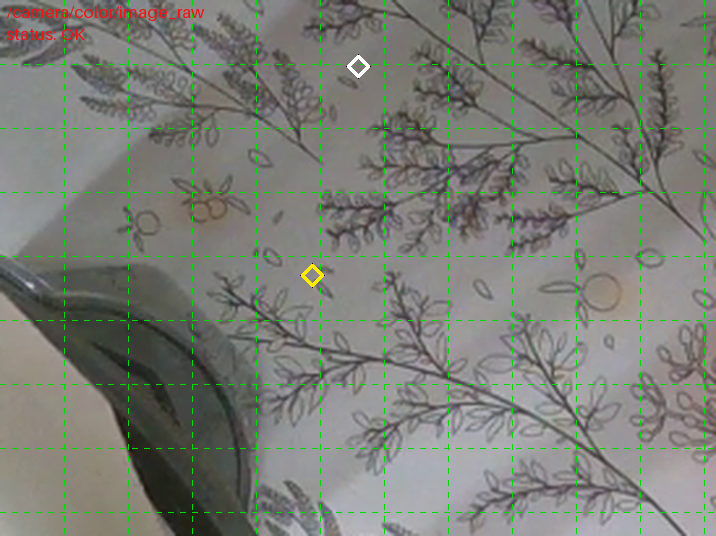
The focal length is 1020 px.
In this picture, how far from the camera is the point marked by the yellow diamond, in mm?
Approximately 244mm.
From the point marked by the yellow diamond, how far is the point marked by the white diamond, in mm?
Approximately 51mm.
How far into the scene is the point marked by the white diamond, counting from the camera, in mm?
Approximately 244mm.
